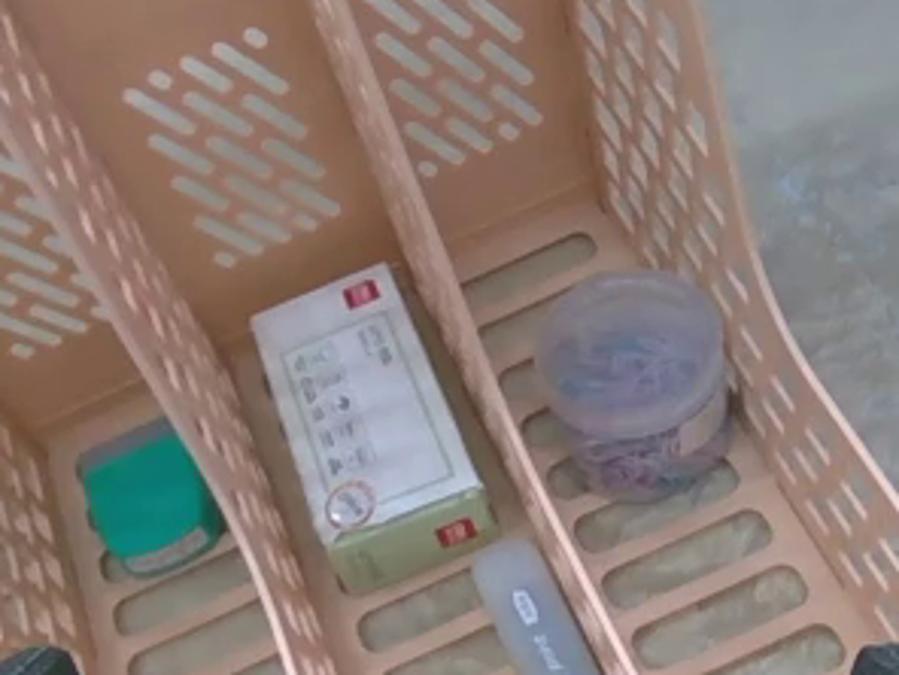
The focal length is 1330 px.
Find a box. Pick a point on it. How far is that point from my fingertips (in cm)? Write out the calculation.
Where the fingertips would meet: pixel (460, 671), depth ≈ 15.0 cm
Box: pixel (399, 512), depth ≈ 42.0 cm
Forward = object depth - fingertip depth = 42.0 - 15.0 = 27.0 cm
Right of the fingertips ≈ -2.2 cm
Down from the fingertips ≈ -2.3 cm
Total distance = sqrt(forward^2 + right^2 + down^2) = sqrt(27.0^2 + (-2.2)^2 + (-2.3)^2) = 27.2 cm
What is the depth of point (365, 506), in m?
0.423
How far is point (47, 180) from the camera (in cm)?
31.6
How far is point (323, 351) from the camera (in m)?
0.459
